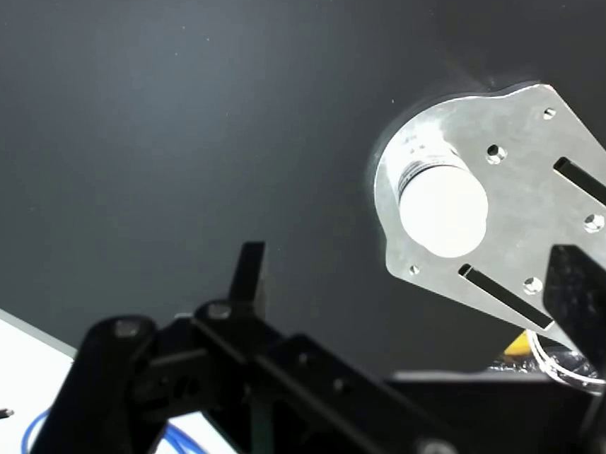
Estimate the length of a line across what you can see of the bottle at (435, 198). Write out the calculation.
True span: about 5.6 cm
Edges: (397, 198), (487, 198)
Span in pixels = 487 - 397 = 90 px
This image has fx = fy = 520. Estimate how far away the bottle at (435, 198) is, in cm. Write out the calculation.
Depth = focal length * true span / span in pixels = 520 * 5.6 / 90 = 32.4 cm
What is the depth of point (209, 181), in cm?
43.7
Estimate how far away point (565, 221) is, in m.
0.413
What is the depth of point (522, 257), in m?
0.427
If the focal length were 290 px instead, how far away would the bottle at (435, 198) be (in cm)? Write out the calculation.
Depth = focal length * true span / span in pixels = 290 * 5.6 / 90 = 18.0 cm
